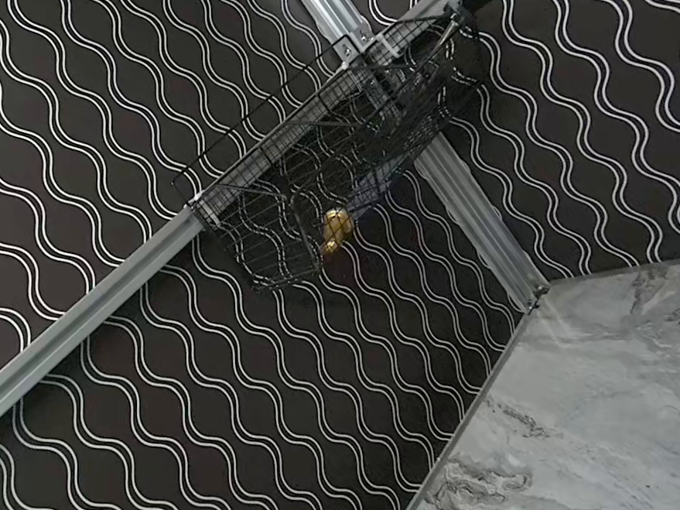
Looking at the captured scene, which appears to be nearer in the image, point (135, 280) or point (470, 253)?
point (135, 280)

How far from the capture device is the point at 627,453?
1.734ft

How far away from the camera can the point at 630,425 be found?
1.813 ft

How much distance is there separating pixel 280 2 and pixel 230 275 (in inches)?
14.83

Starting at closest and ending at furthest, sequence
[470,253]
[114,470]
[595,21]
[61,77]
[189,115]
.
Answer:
[114,470]
[61,77]
[189,115]
[595,21]
[470,253]

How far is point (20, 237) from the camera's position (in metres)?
0.46

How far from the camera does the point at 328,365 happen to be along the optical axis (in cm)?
65.5

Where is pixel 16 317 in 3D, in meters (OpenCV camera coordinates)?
(-0.311, 0.057, 0.440)

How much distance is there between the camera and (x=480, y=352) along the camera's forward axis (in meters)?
0.82

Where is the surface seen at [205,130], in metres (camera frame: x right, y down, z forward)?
(-0.167, -0.141, 0.610)

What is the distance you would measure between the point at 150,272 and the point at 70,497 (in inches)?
8.50

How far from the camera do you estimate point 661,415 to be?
54.4 centimetres

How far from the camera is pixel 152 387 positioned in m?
0.51

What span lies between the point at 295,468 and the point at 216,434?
10.7 centimetres

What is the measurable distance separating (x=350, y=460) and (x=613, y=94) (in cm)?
49.2

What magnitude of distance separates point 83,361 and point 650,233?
688 mm

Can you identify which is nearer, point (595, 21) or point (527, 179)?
point (595, 21)

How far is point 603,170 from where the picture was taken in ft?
2.41

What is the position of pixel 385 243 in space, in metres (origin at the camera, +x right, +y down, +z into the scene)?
(0.052, -0.014, 0.754)

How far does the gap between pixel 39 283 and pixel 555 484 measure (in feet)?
1.70

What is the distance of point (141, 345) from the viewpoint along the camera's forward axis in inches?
20.20

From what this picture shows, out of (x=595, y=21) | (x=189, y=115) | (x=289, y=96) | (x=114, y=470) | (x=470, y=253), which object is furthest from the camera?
(x=470, y=253)

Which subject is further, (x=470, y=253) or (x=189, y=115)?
(x=470, y=253)
